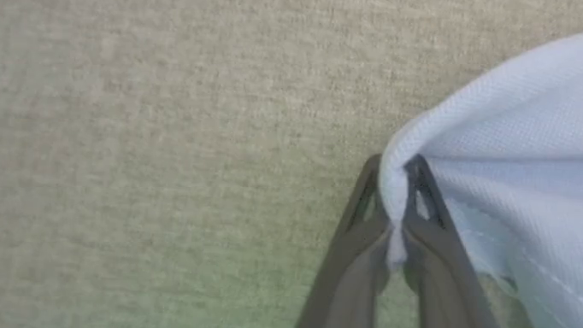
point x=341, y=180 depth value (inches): 4.2
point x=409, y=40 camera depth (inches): 4.5
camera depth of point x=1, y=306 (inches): 4.5
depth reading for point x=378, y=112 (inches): 4.3
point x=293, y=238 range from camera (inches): 4.2
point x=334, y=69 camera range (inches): 4.5
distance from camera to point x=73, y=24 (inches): 5.1
